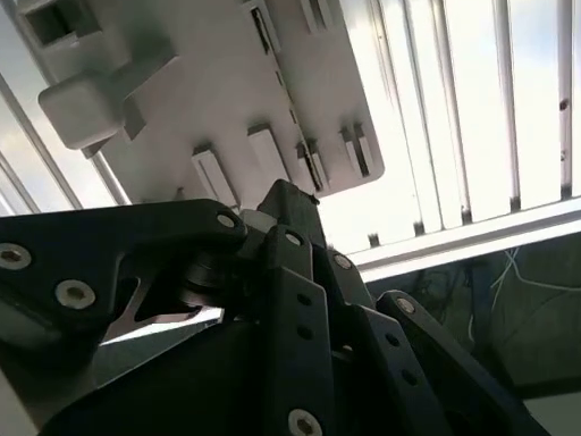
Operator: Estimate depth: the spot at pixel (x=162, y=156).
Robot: Roughly 13.9 inches
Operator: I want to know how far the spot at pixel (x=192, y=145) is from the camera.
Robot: Roughly 13.7 inches
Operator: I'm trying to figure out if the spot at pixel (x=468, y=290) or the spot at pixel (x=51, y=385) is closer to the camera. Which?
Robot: The spot at pixel (x=51, y=385)
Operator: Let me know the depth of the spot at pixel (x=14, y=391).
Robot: Roughly 2.5 inches
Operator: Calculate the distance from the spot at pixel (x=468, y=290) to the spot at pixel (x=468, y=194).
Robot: Roughly 45.2 inches
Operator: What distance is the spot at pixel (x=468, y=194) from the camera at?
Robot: Roughly 15.3 inches
